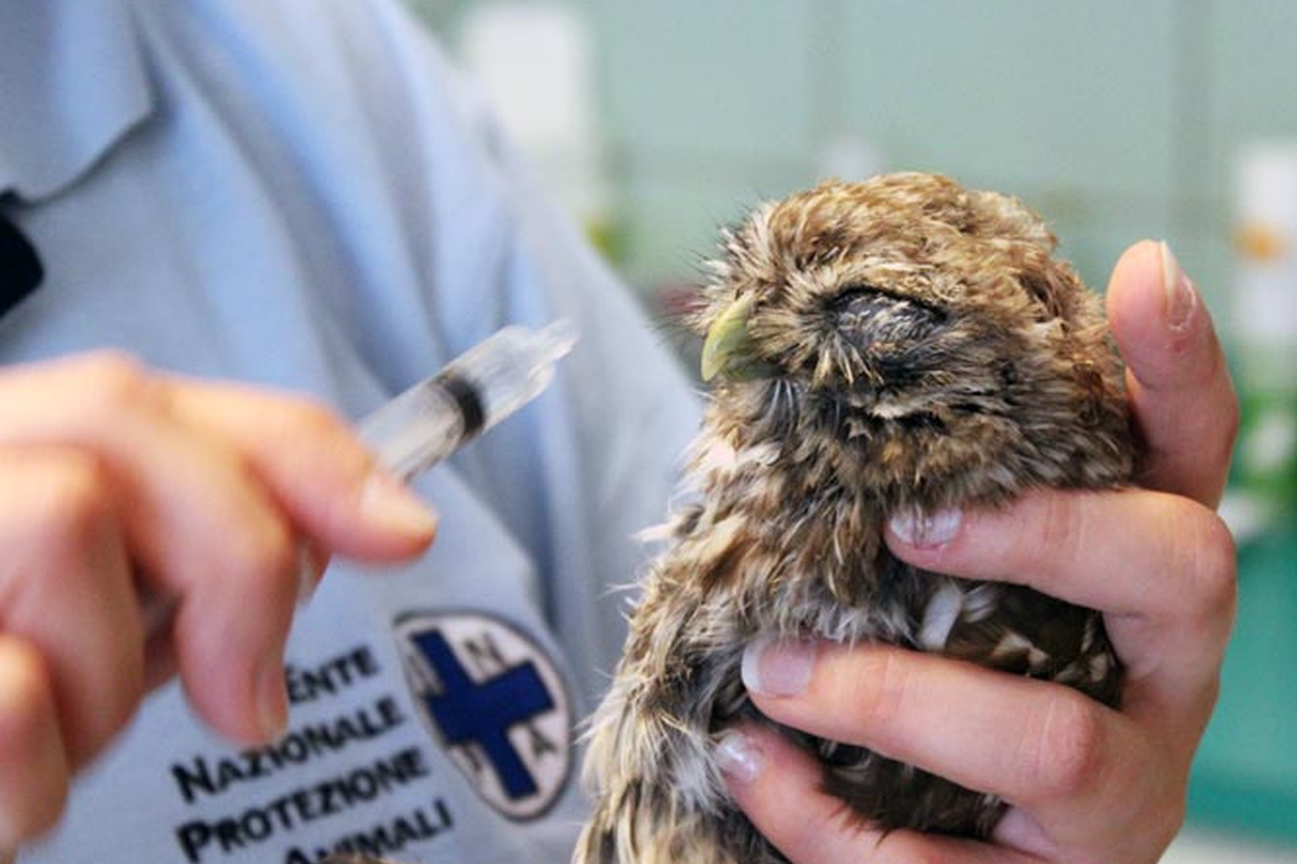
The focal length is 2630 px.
| the enpa logo on shirt near (490, 705) long side | 4.7 centimetres |
| the enpa logo on shirt near (490, 705) observed depth | 55.1 centimetres |
| range the white bottle in background near (1276, 321) to the syringe near (439, 414) | 60.0 centimetres |
| object width the syringe near (439, 414) | 1.2 centimetres |
| camera range to the syringe near (439, 414) | 42.6 centimetres |
